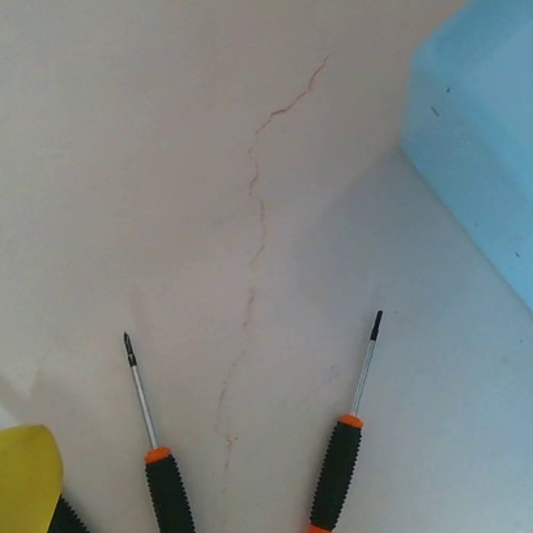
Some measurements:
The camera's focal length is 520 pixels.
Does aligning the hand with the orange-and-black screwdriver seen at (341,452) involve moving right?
yes
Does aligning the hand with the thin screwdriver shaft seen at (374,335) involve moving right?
yes
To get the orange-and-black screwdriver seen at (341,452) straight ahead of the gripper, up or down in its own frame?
You'd move down.
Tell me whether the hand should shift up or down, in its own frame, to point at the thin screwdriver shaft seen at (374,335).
Go down.
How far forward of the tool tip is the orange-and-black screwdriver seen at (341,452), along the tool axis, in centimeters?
9.1 centimeters more.
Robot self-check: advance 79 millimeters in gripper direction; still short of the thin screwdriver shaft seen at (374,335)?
yes
